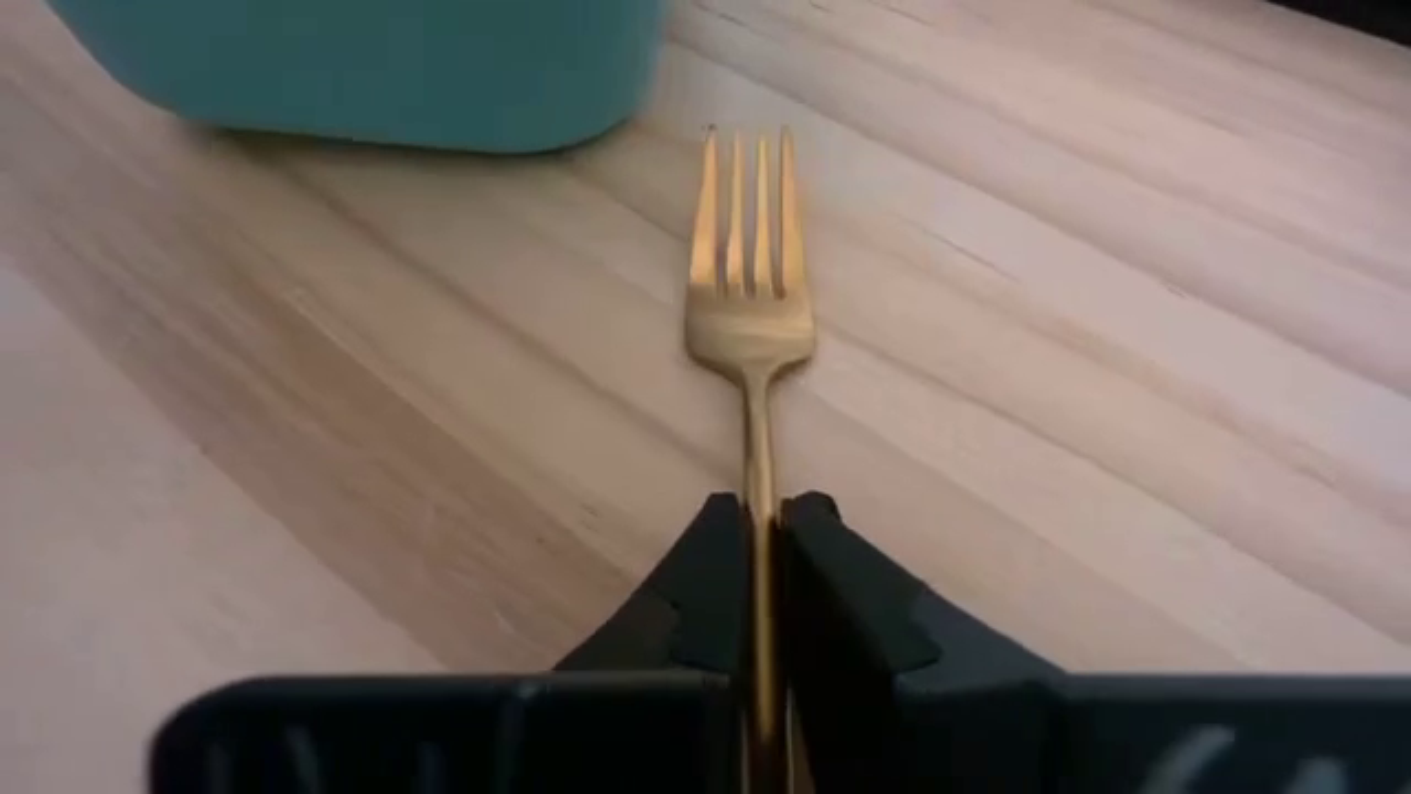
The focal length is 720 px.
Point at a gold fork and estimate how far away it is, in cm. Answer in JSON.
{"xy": [750, 287], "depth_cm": 13.7}
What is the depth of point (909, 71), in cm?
18.2
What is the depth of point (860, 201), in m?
0.155
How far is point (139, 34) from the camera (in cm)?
13.1
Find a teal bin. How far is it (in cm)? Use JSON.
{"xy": [397, 67], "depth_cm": 13.2}
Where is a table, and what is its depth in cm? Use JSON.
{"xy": [265, 442], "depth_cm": 11.8}
